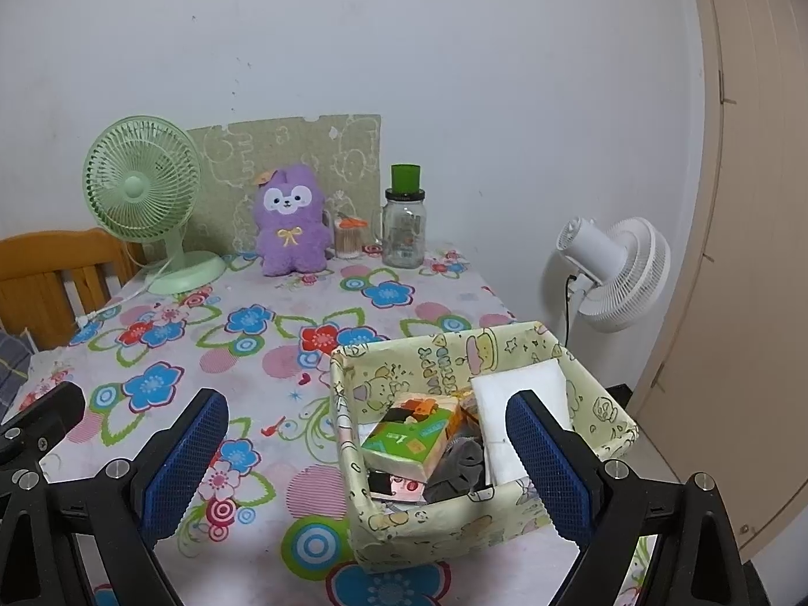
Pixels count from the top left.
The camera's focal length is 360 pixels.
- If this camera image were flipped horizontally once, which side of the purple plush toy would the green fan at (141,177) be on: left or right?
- Right.
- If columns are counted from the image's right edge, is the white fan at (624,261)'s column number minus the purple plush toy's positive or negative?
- Negative.
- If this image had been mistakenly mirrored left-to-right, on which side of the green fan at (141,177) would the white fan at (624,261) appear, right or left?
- Left.
